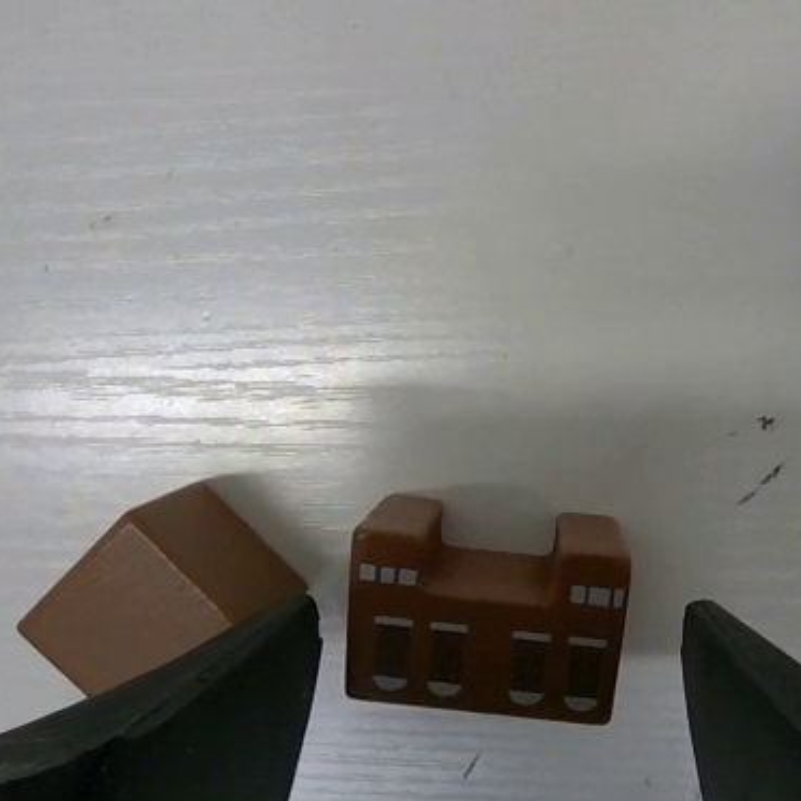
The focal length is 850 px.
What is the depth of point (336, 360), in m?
0.16
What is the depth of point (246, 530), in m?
0.16
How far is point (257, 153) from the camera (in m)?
0.15
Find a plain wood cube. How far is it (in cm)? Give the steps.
Pixel: (156, 586)
Edge pixels: (34, 647), (256, 531)
Span in pixels = sqrt((256 - 34)**2 + (647 - 531)**2) = 250 px
Real span ~ 4.1 cm
Distance = focal length * real span / span in pixels = 850 * 4.1 / 250 = 13.9 cm
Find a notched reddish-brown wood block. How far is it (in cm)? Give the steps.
Pixel: (489, 610)
Edge pixels: (350, 593), (624, 622)
Span in pixels = sqrt((624 - 350)**2 + (622 - 593)**2) = 276 px
Real span ~ 4.4 cm
Distance = focal length * real span / span in pixels = 850 * 4.4 / 276 = 13.6 cm
